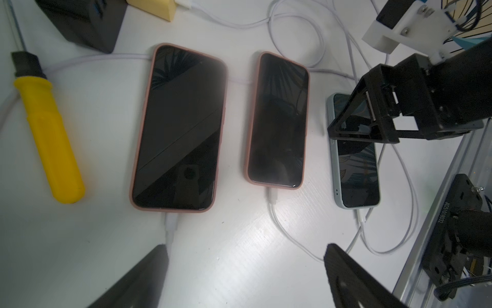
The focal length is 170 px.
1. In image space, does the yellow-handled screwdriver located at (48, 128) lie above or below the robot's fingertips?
The yellow-handled screwdriver located at (48, 128) appears above the robot's fingertips in the image.
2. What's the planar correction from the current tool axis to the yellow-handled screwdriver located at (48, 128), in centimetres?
The gripper should go 14.7 centimetres left and 4.5 centimetres up.
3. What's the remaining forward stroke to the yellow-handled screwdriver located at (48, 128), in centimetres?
Something like 6.0 centimetres.
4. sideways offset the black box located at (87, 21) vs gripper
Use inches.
Probably 4.6 inches left.
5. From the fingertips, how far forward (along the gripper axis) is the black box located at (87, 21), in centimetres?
9.2 centimetres along the approach axis.
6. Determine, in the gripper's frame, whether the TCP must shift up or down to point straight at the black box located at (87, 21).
To aim directly at the black box located at (87, 21), the end effector must shift, in its own frame, up.
